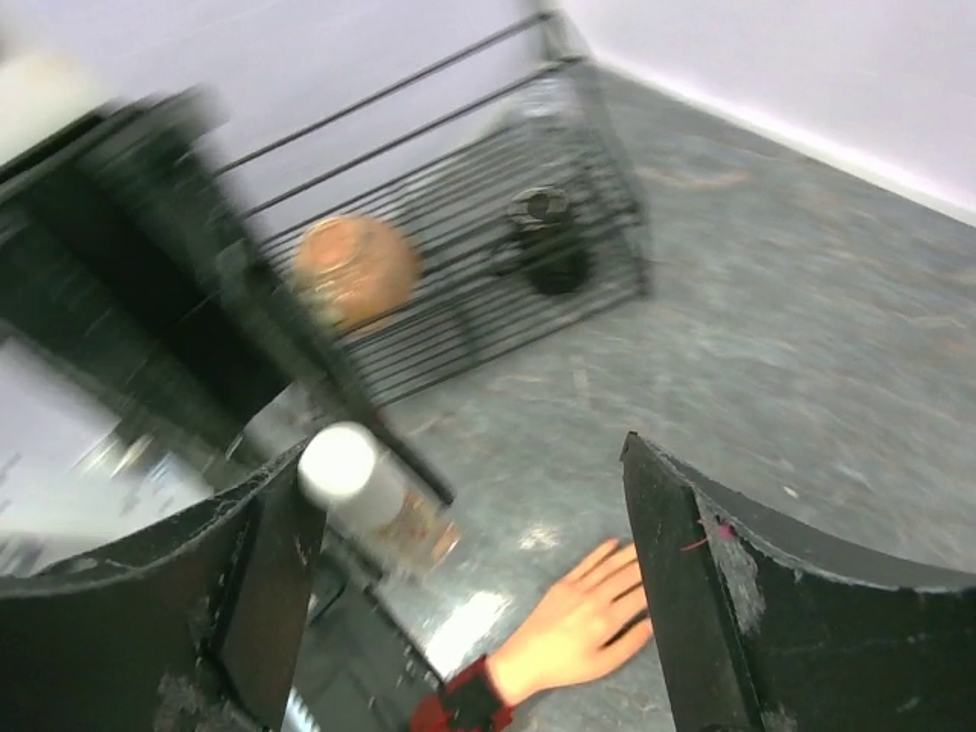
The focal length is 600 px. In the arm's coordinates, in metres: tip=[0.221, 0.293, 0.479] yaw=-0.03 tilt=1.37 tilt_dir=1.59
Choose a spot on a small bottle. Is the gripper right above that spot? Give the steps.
Small bottle: pixel (351, 476)
Going straight down, the gripper lands at: (617, 618)
Error right in the picture ~ -0.018 m
Error up in the picture ~ -0.015 m, after correcting for the viewing angle (in raw pixels, the point is above the landing spot)
Picture right, in the arm's axes = (cos(yaw), sin(yaw)) = (cos(-0.03), sin(-0.03)) = (1.000, -0.030)
Picture up, in the arm's axes = (-sin(yaw), cos(yaw)) = (0.030, 1.000)
Move = error right * picture right + error up * picture up = -0.018 * (1.000, -0.030) + (-0.015) * (0.030, 1.000) = (-0.018, -0.014) m
Target = tip + move = (0.221, 0.293) + (-0.018, -0.014) = (0.203, 0.279) m
Distance to move = sqrt((-0.018)**2 + (-0.014)**2) = 0.023 m
Lined up (within 0.02 m)? 0.023 >= 0.02, so no
